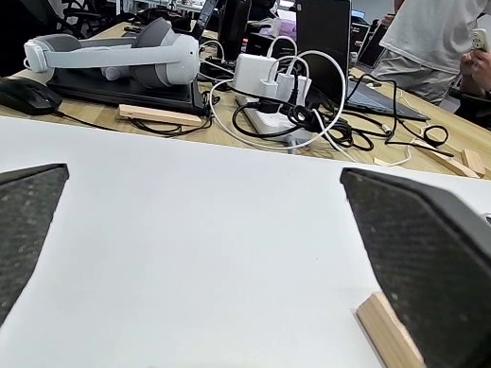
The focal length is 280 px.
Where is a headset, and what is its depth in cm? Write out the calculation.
Position in the image: (161, 58)
Edges: (31, 70), (198, 48)
Size in the image = √((198 − 31)² + (70 − 48)²) = 168 px
Real size ≈ 28.6 cm
Distance = focal length × real size / size in the image = 280 × 28.6 / 168 = 47.7 cm
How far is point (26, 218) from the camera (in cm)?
7.4
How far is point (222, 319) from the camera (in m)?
0.198
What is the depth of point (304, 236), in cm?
28.8
